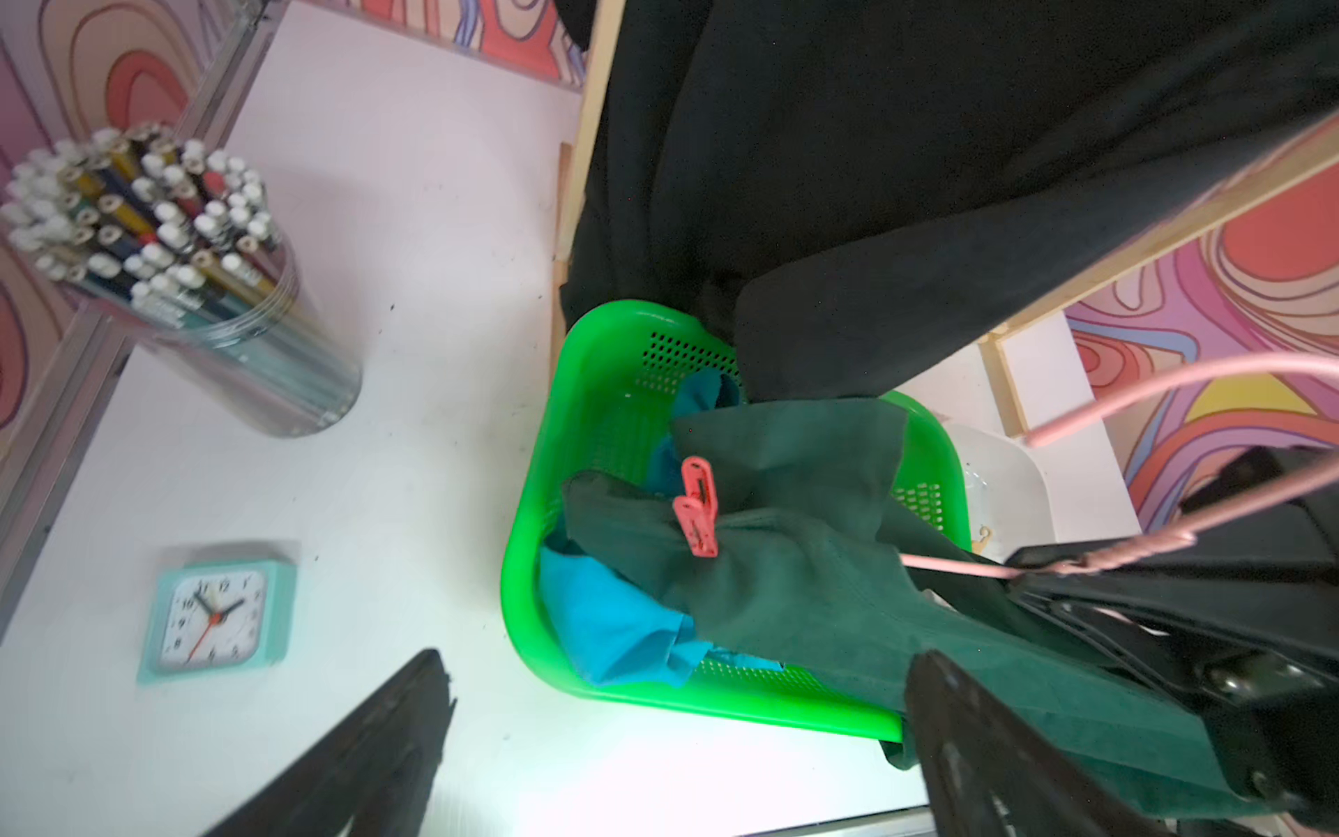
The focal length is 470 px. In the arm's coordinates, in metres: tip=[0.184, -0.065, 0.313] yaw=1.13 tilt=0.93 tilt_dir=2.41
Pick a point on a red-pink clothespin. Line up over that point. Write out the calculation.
Red-pink clothespin: pixel (698, 508)
Going straight down, the gripper lands at: (544, 646)
Gap right in the image ≈ 0.044 m
Gap up in the image ≈ 0.054 m
Image right, in the arm's axes = (cos(yaw), sin(yaw)) = (cos(1.13), sin(1.13)) = (0.427, 0.904)
Image up, in the arm's axes = (-sin(yaw), cos(yaw)) = (-0.904, 0.427)
Move = gap right × image right + gap up × image up = 0.044 × (0.427, 0.904) + 0.054 × (-0.904, 0.427) = (-0.030, 0.063) m
New position = tip + move = (0.184, -0.065) + (-0.030, 0.063) = (0.154, -0.002) m
Distance to move = √((-0.030)² + 0.063²) = 0.070 m
Lined up before the move (within 0.02 m)? 0.070 ≥ 0.02, so no
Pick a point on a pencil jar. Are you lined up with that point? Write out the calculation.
Pencil jar: pixel (182, 267)
Going straight down, the gripper lands at: (544, 646)
Gap right in the image ≈ -0.175 m
Gap up in the image ≈ 0.139 m
Image right, in the arm's axes = (cos(yaw), sin(yaw)) = (cos(1.13), sin(1.13)) = (0.427, 0.904)
Image up, in the arm's axes = (-sin(yaw), cos(yaw)) = (-0.904, 0.427)
Move = gap right × image right + gap up × image up = -0.175 × (0.427, 0.904) + 0.139 × (-0.904, 0.427) = (-0.200, -0.099) m
New position = tip + move = (0.184, -0.065) + (-0.200, -0.099) = (-0.016, -0.164) m
Distance to move = √((-0.200)² + (-0.099)²) = 0.223 m
Lined up (within 0.02 m)? 0.223 ≥ 0.02, so no
